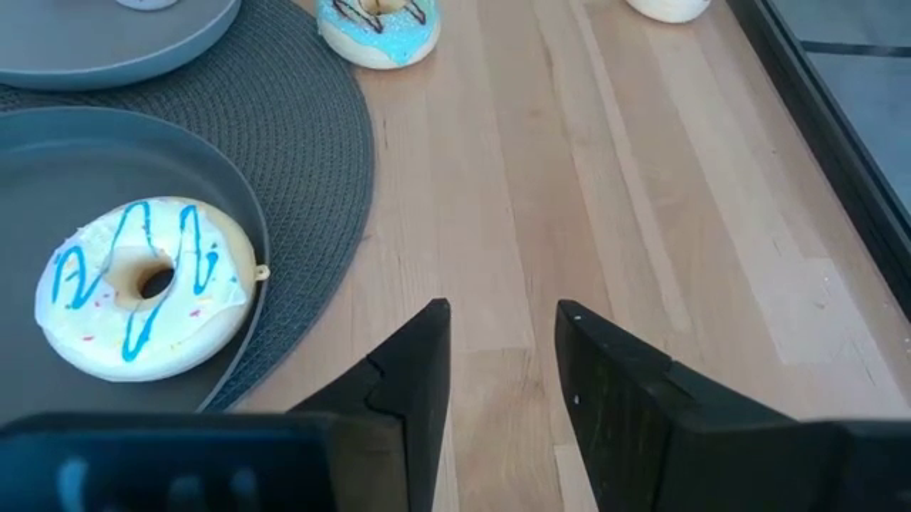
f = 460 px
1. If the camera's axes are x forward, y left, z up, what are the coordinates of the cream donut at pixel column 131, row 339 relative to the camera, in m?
(0.175, 0.125, -0.032)
